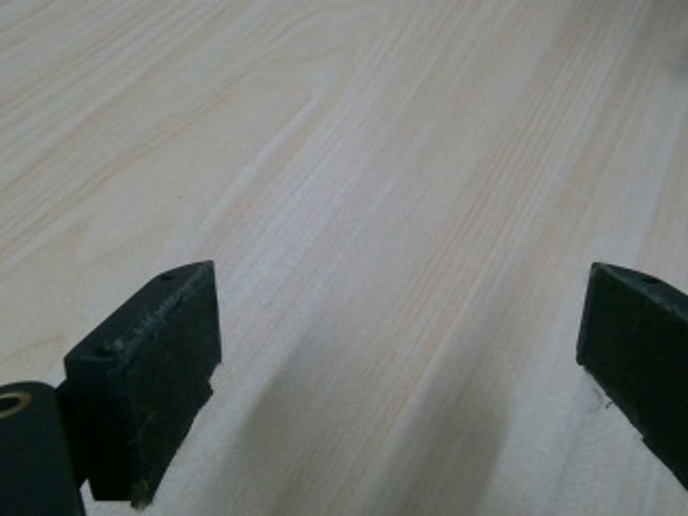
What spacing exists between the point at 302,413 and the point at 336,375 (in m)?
0.01

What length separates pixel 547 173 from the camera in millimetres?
158

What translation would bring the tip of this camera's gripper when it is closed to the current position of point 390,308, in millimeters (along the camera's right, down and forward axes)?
(-1, 8, 21)

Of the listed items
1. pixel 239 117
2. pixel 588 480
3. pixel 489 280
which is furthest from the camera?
pixel 239 117

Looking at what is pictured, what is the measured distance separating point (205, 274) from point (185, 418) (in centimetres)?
2.6

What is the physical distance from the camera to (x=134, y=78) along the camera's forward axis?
0.18 meters

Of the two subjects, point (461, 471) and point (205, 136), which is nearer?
point (461, 471)

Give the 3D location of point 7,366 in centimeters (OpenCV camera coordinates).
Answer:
(-8.9, 2.9, 12.4)

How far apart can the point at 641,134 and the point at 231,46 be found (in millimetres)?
161

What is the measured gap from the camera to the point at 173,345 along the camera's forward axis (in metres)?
0.08

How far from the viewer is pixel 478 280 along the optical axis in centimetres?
13.8

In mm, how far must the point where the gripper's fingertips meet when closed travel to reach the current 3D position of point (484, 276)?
39

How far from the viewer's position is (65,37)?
18.6 centimetres

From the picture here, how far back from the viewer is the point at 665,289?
0.257 ft

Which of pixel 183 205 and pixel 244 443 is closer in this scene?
pixel 244 443

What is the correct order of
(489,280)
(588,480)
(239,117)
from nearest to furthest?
(588,480) → (489,280) → (239,117)

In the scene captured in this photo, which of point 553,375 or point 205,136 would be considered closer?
point 553,375

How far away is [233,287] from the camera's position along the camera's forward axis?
136mm

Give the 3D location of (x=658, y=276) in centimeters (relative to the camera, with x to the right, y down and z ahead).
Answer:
(9.7, 0.6, 14.0)

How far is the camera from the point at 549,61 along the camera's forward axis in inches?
7.32

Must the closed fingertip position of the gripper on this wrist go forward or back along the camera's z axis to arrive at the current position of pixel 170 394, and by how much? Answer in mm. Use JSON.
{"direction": "back", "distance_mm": 36}

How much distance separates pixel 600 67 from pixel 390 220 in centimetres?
11.7

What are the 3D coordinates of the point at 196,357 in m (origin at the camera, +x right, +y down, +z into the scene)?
(-0.027, 0.018, 0.085)

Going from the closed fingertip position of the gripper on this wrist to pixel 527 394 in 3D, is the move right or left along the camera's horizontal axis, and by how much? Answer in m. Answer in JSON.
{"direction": "right", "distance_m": 0.035}

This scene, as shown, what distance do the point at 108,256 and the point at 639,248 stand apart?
0.16 metres

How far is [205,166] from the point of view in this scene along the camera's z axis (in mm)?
157

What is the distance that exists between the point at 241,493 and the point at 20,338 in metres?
0.07
